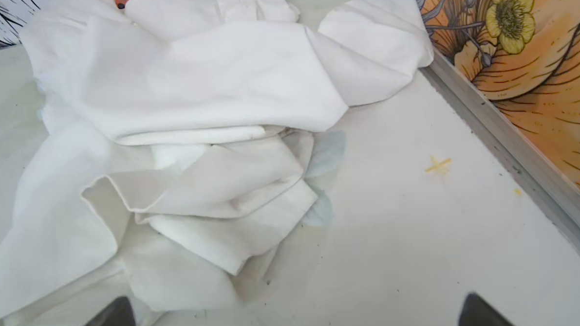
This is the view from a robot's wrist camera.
on the wrist cam picture how far up or down is the cloth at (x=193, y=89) from where the fingers aim
Report lengths in inches. Format: JSON Count down as positive.
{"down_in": -0.3}
teleop check: sideways distance from claw to the cloth (inches)? Format: JSON Use signs: + is right.
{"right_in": -2.7}
What is the depth value of the cloth (inches)? Format: JSON
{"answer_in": 8.9}
